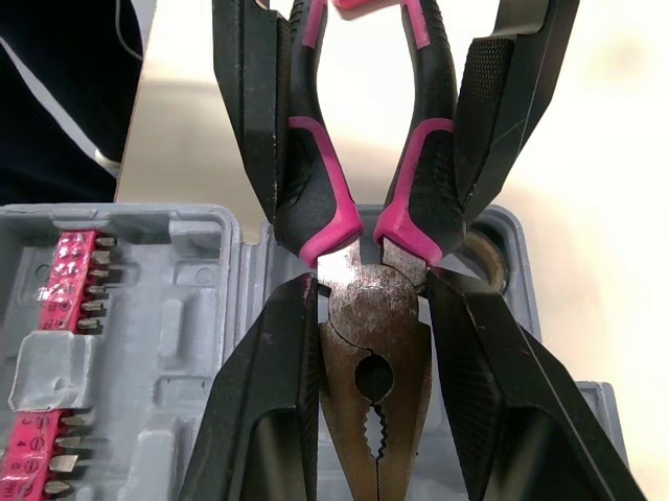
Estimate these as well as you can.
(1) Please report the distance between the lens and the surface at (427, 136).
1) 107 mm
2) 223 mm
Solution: 1
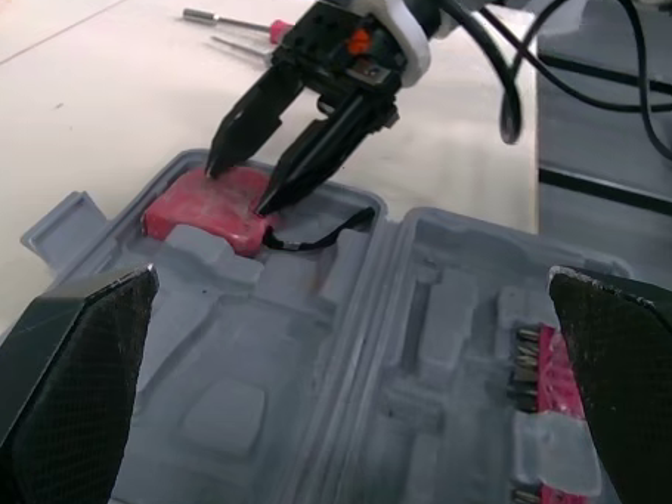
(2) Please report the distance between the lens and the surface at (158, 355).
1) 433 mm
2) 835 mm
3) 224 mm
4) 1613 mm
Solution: 3
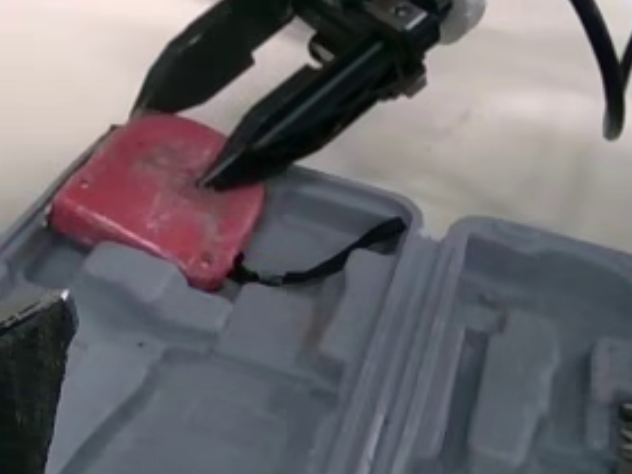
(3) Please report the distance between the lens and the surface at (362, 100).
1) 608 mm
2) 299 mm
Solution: 2
